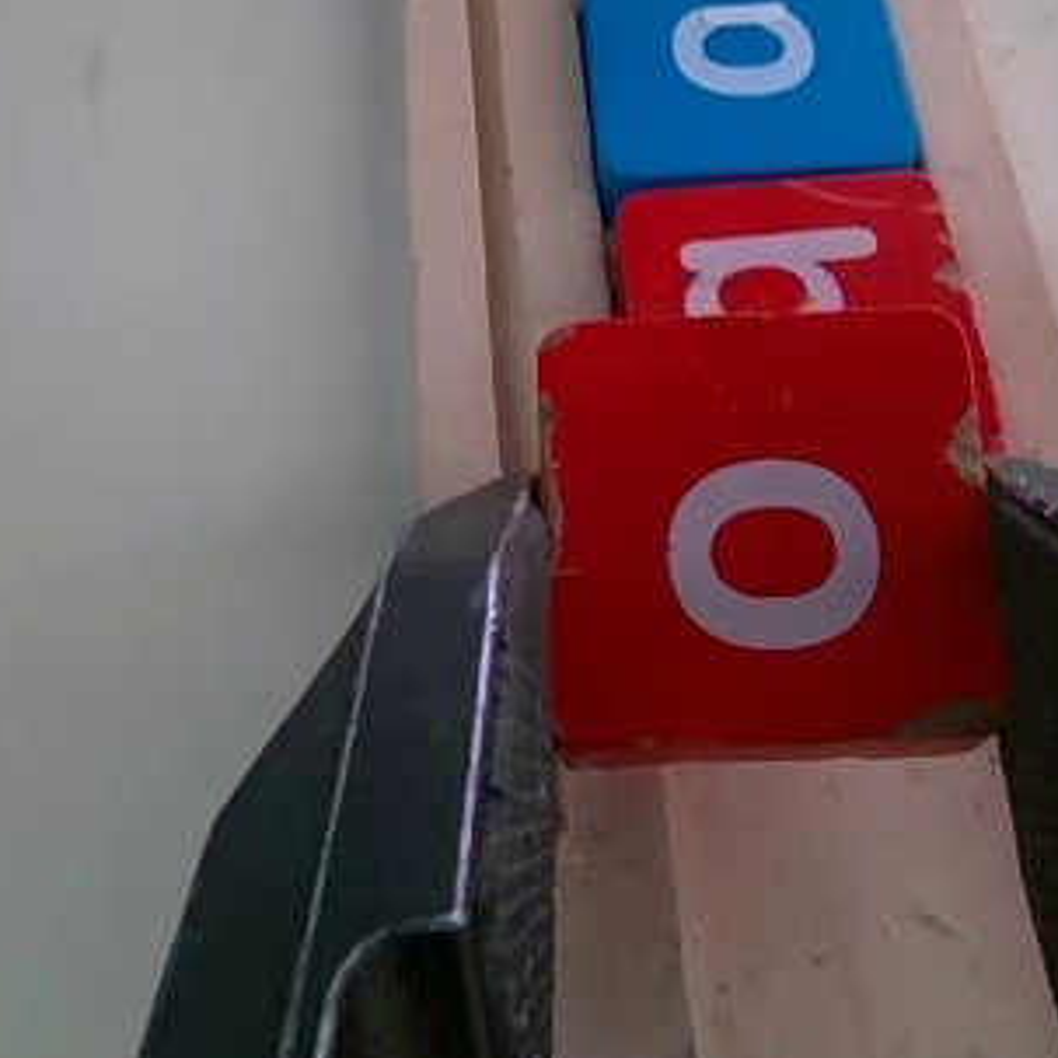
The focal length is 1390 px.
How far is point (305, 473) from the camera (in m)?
0.125
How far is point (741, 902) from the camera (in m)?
0.105
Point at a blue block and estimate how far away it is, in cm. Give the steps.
Pixel: (741, 57)
Endpoints: (586, 79), (891, 35)
Apparent span = sqrt((891 - 586)^2 + (79 - 35)^2) = 308 px
True span ≈ 3.1 cm
Depth = focal length * true span / apparent span = 1390 * 3.1 / 308 = 14.0 cm
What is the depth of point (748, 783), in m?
0.110
